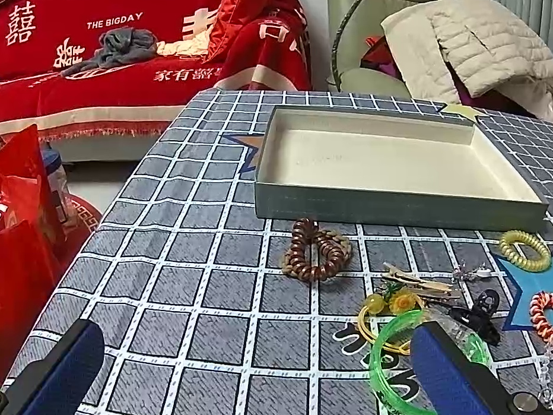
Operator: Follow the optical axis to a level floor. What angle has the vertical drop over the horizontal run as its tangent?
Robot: 34°
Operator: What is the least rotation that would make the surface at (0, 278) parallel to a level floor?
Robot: 80°
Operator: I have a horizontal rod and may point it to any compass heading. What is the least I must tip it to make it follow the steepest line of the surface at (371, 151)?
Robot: 2°
